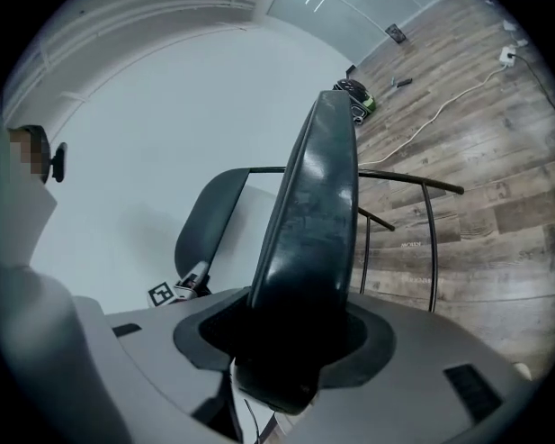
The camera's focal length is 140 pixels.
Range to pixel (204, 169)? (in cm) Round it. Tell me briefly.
About 54 centimetres from the camera.
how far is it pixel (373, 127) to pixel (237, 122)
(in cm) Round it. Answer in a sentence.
It's about 102 centimetres.
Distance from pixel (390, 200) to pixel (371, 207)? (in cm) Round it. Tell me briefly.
Estimated: 12 centimetres.
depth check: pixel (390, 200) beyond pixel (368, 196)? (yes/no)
no
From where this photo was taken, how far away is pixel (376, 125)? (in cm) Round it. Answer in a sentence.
Its depth is about 78 centimetres.
